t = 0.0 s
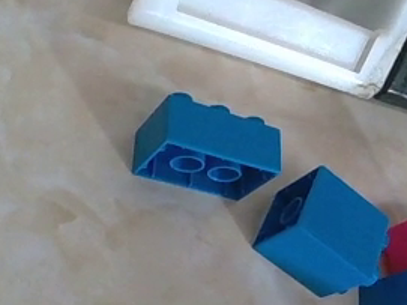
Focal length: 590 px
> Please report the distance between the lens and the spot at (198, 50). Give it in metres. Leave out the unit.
0.270
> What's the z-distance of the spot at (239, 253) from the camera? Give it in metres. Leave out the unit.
0.236
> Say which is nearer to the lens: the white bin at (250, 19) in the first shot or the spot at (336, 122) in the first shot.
white bin at (250, 19) in the first shot
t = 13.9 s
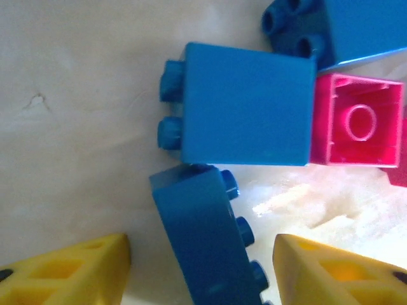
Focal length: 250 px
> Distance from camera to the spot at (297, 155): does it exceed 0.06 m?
Yes.
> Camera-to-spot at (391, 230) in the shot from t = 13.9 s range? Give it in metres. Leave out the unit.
0.123
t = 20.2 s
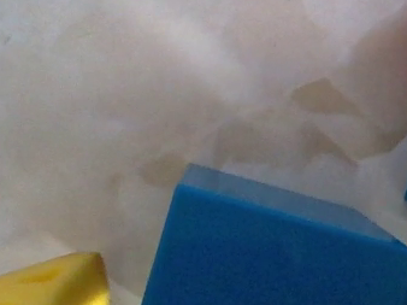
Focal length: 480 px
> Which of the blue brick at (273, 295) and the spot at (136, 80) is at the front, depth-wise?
blue brick at (273, 295)
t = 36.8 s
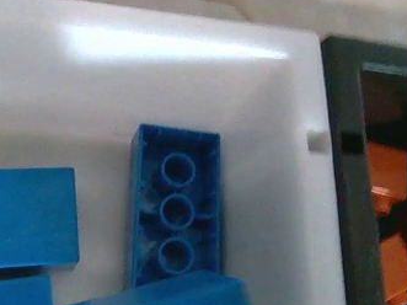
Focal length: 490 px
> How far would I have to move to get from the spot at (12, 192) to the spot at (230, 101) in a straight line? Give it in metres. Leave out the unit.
0.076
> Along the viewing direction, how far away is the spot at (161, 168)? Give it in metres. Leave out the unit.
0.173
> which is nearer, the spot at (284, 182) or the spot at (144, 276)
spot at (284, 182)
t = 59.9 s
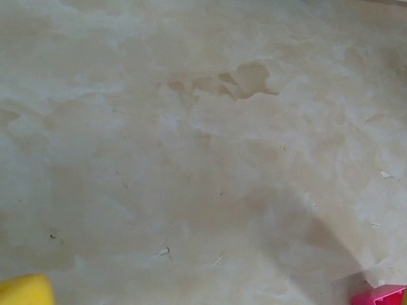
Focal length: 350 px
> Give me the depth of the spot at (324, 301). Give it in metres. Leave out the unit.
0.213
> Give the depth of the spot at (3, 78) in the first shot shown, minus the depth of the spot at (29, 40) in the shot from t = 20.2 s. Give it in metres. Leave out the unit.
0.118
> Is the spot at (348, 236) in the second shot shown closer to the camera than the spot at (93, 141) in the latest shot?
Yes.
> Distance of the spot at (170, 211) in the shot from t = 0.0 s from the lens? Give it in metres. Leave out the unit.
0.229
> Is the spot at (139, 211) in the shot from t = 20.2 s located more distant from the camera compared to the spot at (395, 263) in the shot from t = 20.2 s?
Yes.
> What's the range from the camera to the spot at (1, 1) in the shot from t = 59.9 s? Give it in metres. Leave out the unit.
0.207
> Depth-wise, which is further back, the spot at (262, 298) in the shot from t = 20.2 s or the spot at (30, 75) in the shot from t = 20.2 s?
spot at (30, 75) in the shot from t = 20.2 s
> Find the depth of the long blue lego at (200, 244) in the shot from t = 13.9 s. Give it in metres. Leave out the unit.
0.071
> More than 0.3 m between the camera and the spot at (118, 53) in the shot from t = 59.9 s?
No.
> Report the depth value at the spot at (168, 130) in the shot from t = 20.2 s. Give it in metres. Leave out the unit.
0.102
